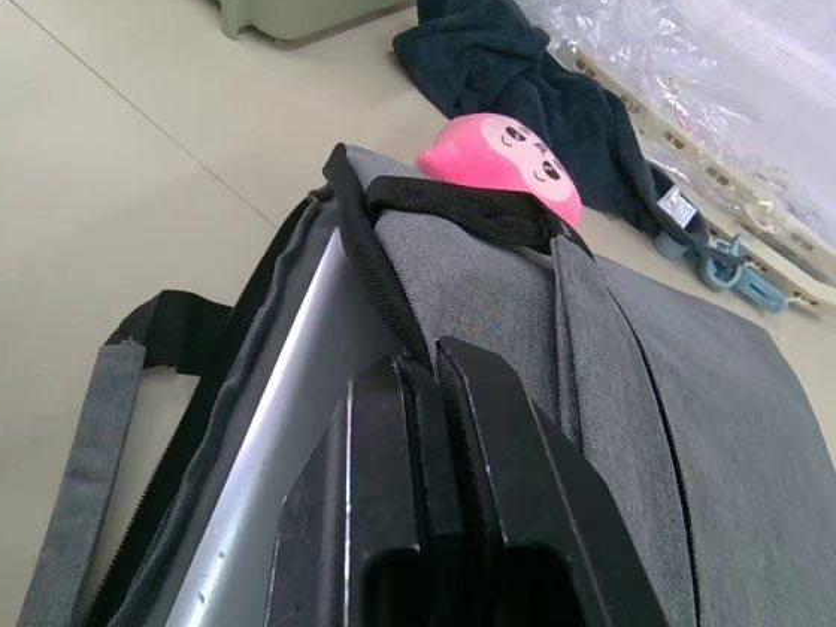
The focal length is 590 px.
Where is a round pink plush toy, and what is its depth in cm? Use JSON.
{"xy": [482, 150], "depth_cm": 33.2}
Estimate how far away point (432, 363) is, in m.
0.092
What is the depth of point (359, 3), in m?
0.451
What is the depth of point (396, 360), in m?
0.086
